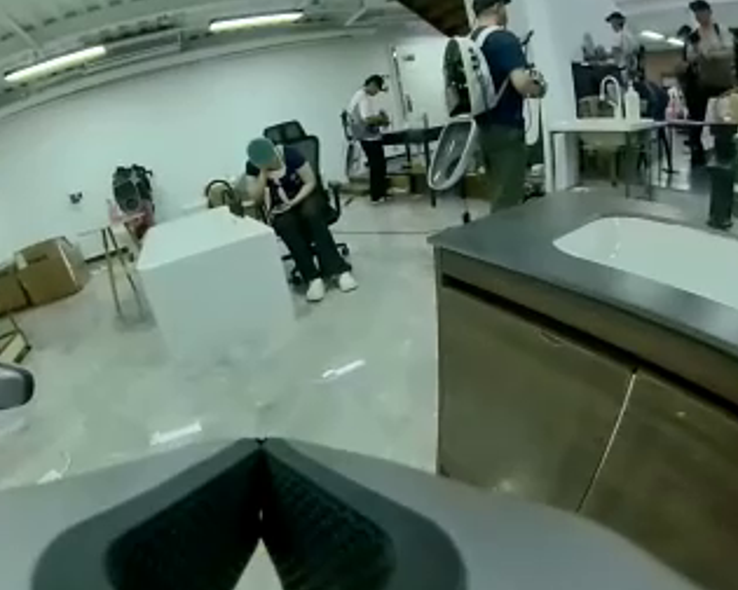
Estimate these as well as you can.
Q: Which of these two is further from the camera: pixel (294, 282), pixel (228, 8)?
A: Pixel (228, 8).
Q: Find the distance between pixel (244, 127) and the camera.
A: 426 centimetres.
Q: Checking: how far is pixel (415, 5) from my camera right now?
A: 413 centimetres.
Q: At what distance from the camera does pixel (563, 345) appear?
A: 52 centimetres.
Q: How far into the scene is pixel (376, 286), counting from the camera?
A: 236 centimetres.
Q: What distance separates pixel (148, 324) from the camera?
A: 219 centimetres.
